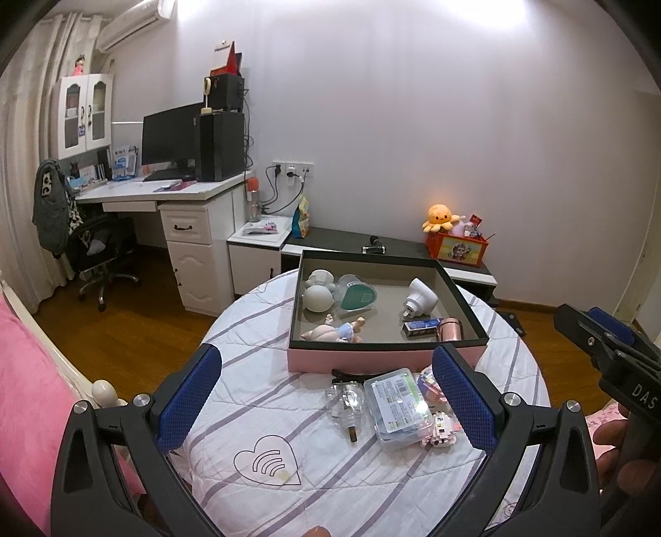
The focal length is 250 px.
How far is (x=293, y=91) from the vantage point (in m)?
1.15

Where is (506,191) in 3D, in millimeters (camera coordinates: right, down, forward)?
(1130, -494, 1220)

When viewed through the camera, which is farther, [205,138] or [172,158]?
[172,158]

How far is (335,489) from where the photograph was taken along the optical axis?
0.18 metres

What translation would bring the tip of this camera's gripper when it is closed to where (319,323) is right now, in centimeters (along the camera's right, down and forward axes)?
(-0.7, 4.5, 25.9)

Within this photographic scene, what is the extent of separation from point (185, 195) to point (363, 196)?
3.128ft

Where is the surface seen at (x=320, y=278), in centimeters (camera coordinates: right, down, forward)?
(-0.6, 1.1, 40.8)

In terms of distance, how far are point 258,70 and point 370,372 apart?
157.3 centimetres

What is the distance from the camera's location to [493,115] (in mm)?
1011

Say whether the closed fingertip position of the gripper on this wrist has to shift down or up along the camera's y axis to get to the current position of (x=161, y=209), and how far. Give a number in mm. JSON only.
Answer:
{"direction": "up", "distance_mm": 339}

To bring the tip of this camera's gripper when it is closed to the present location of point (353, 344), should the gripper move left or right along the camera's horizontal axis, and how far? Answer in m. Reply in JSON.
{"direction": "right", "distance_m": 0.035}

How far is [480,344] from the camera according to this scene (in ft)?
0.98

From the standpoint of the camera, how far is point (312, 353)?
29.2 centimetres

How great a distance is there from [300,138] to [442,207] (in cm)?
87.2

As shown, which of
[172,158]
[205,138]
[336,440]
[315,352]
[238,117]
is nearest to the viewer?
[336,440]

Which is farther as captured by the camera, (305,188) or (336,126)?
(305,188)

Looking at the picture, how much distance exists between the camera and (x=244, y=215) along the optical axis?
4.631 ft

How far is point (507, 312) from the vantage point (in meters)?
1.54

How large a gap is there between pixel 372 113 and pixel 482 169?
718 mm

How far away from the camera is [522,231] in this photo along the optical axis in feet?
4.30

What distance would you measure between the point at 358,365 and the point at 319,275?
16.3 cm

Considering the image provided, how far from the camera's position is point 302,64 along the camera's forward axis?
1.06 meters

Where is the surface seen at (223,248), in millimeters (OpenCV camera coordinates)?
(-517, -118, 1240)

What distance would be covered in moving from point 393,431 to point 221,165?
1283 millimetres

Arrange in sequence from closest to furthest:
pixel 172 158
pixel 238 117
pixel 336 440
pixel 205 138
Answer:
pixel 336 440 → pixel 205 138 → pixel 238 117 → pixel 172 158

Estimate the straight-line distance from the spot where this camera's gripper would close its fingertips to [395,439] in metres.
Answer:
0.17

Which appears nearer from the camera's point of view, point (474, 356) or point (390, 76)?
point (474, 356)
